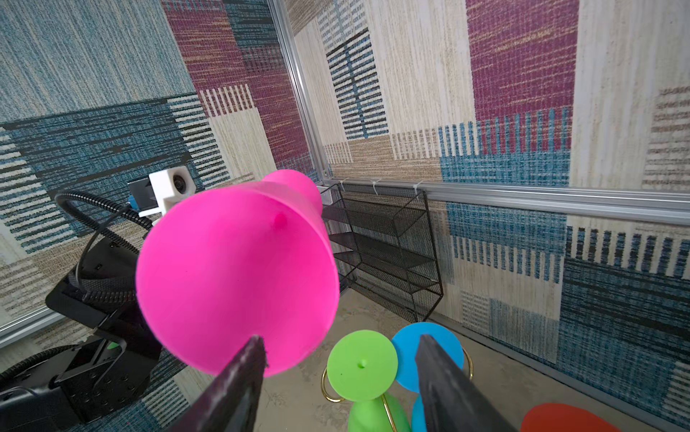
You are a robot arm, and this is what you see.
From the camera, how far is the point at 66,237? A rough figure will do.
approx. 0.49 meters
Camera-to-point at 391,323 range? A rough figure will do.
approx. 0.73 meters
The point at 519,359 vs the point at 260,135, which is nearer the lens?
the point at 519,359
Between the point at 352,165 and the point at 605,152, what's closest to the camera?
the point at 605,152
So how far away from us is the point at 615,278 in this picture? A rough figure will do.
approx. 0.40 meters
